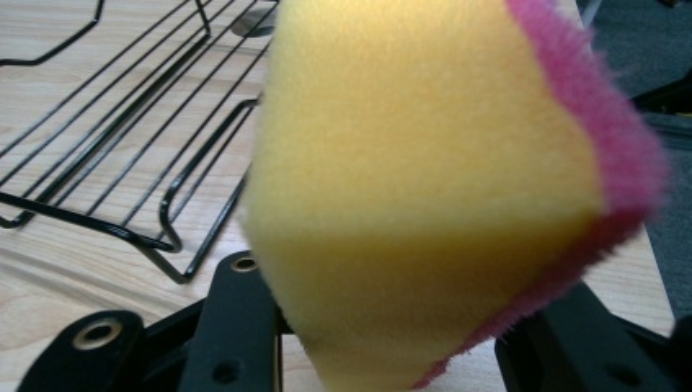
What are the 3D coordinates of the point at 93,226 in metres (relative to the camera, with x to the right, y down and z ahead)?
(-0.089, 0.011, 0.124)

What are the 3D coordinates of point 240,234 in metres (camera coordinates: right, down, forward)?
(-0.051, 0.019, 0.171)

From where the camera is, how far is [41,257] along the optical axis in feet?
0.57

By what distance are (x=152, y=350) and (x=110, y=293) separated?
11.5cm

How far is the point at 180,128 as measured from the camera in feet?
0.74

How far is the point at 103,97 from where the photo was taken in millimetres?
251

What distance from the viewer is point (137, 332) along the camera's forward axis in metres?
0.06

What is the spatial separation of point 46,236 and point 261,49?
0.607ft

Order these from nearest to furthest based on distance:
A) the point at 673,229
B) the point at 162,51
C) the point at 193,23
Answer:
1. the point at 162,51
2. the point at 193,23
3. the point at 673,229

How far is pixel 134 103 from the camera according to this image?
0.24 m

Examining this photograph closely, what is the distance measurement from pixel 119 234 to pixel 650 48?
5.549 feet

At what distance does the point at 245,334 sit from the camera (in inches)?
2.36

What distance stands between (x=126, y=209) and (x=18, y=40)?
0.26 metres

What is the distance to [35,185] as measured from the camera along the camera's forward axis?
0.20m

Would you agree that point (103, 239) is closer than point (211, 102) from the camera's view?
Yes

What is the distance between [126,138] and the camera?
223 mm

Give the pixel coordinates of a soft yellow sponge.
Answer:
(425, 188)

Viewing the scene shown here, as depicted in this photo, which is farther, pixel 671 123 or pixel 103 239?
pixel 671 123
